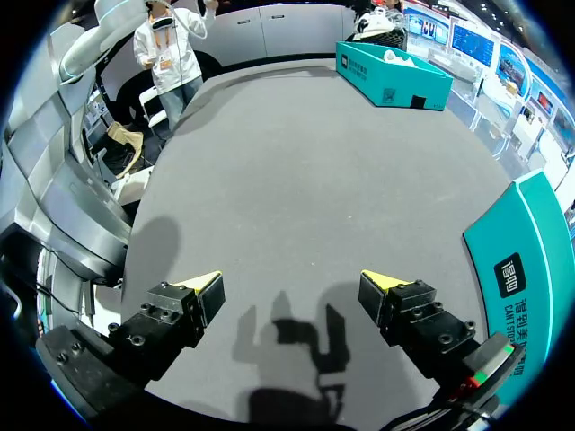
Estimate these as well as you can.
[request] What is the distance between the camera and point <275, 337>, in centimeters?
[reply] 19
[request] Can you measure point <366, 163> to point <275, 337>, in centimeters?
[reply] 31
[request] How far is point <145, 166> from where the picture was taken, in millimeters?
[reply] 1495
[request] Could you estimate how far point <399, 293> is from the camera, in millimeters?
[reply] 68
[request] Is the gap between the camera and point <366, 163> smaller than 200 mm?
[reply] nope
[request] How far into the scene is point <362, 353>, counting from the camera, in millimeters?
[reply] 164
